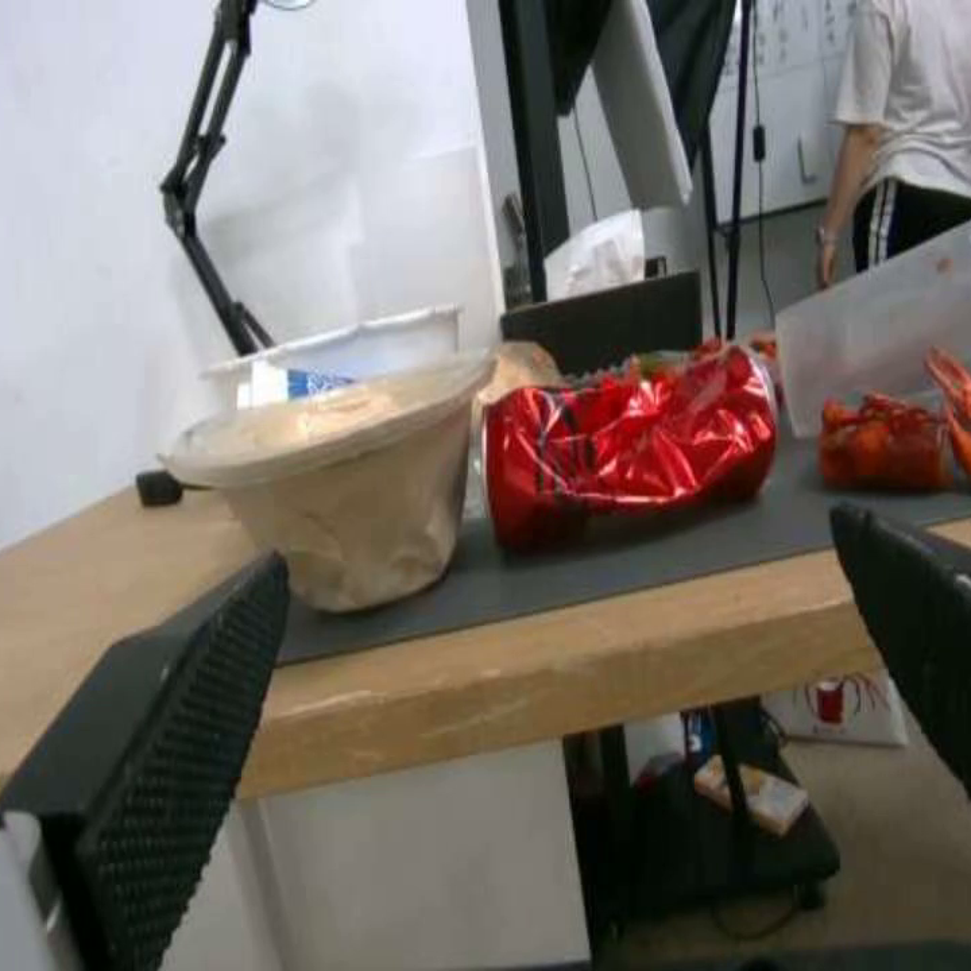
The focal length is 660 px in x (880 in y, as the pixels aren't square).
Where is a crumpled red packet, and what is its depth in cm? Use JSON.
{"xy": [627, 447], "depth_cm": 30.3}
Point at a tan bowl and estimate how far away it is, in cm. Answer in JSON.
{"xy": [345, 486], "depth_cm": 23.3}
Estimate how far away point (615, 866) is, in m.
1.136
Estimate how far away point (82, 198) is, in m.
0.800
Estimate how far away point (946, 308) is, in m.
0.309
